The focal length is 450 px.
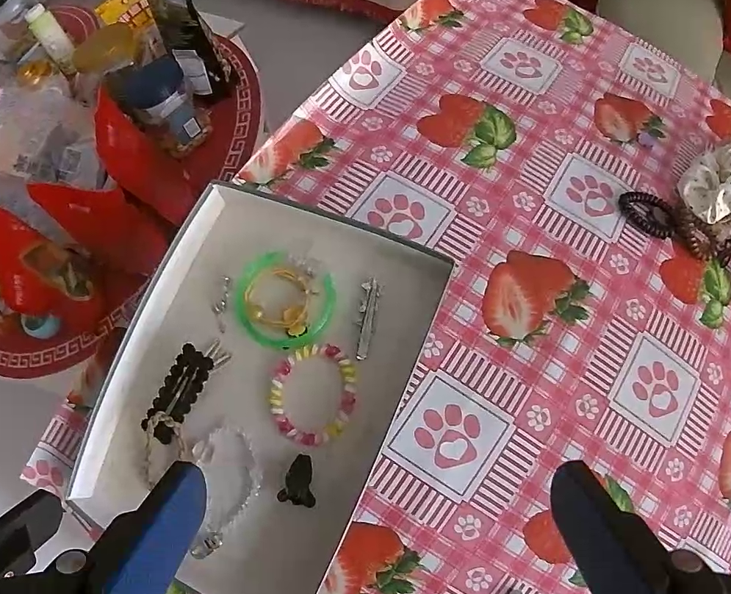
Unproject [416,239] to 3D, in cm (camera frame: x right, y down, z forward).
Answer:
(4.1, -4.7, 36.1)

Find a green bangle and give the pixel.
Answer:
(285, 298)

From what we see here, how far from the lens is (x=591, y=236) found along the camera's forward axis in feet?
1.15

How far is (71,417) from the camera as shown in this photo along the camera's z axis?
0.32m

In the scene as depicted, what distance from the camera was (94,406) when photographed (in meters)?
0.30

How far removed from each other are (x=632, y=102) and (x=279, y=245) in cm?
40.4

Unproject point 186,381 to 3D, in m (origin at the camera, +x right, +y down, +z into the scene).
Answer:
(-0.134, 0.061, 0.315)

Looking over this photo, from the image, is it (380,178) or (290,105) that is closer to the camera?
(380,178)

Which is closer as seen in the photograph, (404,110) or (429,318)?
(429,318)

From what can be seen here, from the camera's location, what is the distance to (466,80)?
42.1cm

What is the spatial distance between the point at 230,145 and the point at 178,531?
665mm

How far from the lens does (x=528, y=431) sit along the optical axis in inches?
11.90

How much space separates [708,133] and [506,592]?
520mm

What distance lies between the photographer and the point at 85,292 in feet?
1.77

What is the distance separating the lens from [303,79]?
112.9 centimetres

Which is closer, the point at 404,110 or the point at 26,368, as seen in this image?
the point at 404,110

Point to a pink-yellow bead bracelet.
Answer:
[313,394]

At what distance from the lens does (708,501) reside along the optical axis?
0.26 metres

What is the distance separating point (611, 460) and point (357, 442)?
19.4 cm

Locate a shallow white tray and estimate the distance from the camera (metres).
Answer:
(271, 585), 0.272 metres
